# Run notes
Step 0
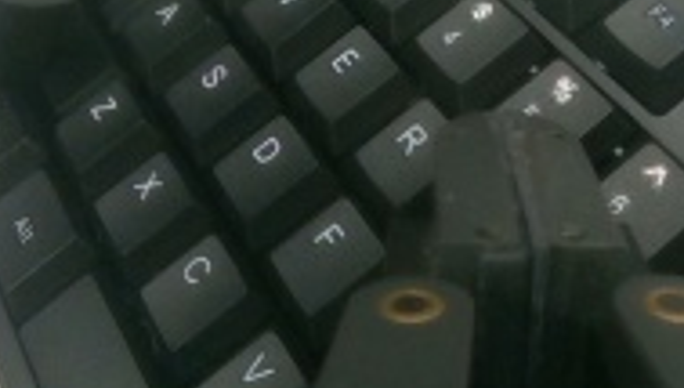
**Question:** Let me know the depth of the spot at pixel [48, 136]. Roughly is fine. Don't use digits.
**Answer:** fifteen centimetres

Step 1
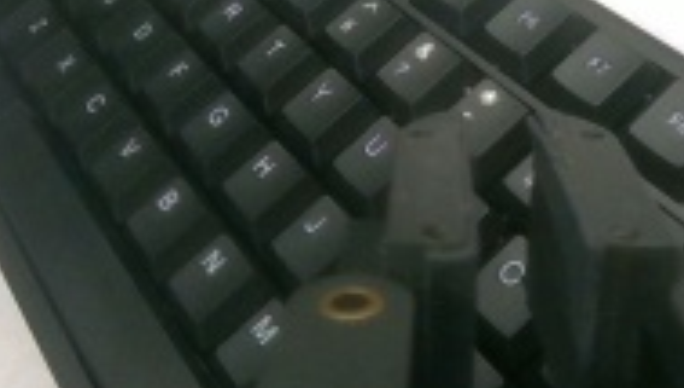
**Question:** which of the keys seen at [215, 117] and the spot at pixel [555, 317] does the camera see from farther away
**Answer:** the keys seen at [215, 117]

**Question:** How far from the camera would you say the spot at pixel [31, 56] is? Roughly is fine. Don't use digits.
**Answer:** twenty centimetres

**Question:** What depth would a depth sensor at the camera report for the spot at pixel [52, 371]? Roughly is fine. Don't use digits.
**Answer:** sixteen centimetres

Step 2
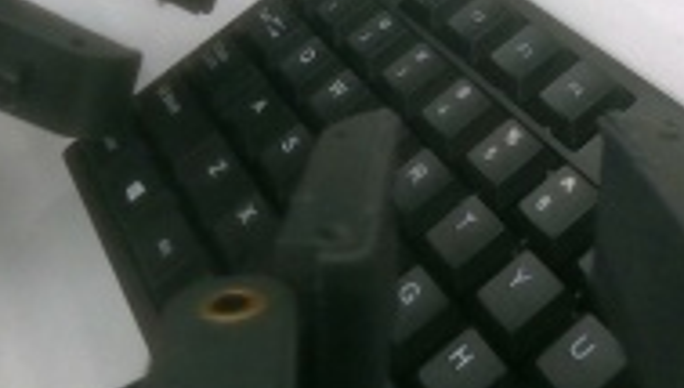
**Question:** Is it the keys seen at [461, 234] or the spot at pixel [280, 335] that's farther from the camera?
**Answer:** the keys seen at [461, 234]

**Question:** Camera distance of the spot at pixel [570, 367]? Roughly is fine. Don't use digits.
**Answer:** fourteen centimetres

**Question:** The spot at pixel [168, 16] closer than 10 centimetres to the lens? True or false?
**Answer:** false

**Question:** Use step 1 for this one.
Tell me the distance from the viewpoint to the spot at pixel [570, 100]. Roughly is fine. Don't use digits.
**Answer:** fourteen centimetres

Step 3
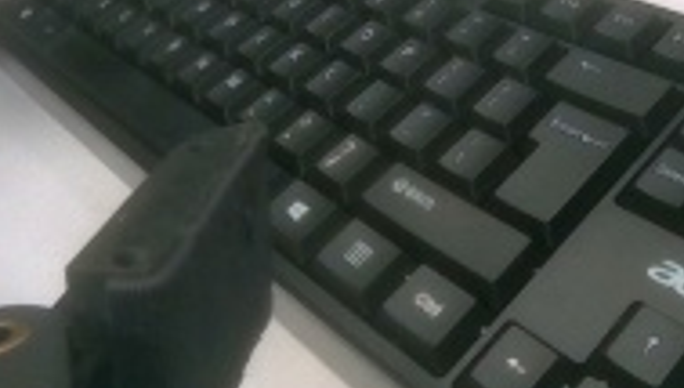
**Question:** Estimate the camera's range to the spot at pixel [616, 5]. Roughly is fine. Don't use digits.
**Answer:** twenty-one centimetres

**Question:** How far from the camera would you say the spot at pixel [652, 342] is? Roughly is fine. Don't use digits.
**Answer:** fifteen centimetres

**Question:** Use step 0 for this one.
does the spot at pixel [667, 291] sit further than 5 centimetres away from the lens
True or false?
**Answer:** true

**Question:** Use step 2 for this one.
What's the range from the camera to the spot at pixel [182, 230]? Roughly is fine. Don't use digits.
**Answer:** twenty centimetres

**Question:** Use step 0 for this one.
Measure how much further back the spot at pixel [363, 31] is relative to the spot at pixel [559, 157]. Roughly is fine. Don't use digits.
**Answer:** four centimetres

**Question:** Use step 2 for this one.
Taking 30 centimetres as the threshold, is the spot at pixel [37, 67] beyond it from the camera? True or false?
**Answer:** false

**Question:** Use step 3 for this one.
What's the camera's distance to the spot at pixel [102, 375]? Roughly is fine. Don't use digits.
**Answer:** seven centimetres

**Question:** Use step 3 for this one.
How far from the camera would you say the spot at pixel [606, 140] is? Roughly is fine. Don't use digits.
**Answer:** eighteen centimetres

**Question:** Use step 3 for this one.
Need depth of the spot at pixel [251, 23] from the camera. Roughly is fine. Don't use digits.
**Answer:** twenty-seven centimetres

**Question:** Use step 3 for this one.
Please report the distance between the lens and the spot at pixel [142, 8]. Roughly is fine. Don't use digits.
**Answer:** thirty-one centimetres

